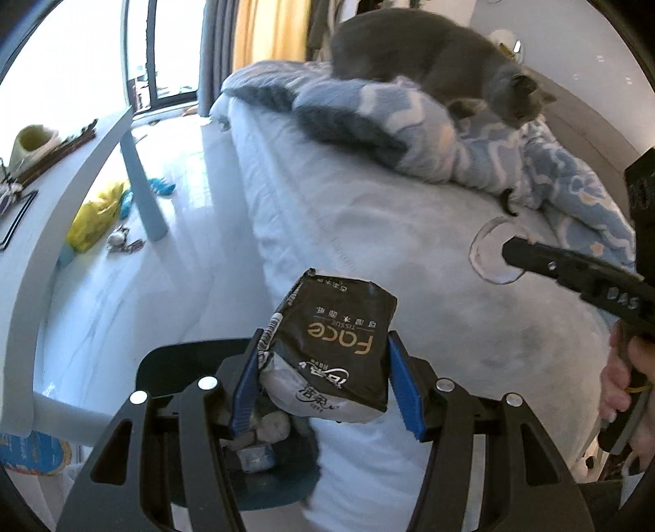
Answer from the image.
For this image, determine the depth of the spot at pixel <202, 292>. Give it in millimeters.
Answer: 636
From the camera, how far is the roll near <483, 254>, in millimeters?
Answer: 156
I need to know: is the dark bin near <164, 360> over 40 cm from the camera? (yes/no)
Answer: No
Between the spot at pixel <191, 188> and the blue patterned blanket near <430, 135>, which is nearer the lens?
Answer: blue patterned blanket near <430, 135>
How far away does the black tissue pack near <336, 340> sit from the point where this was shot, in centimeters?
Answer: 11.0
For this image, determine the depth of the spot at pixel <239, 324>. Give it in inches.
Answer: 23.7
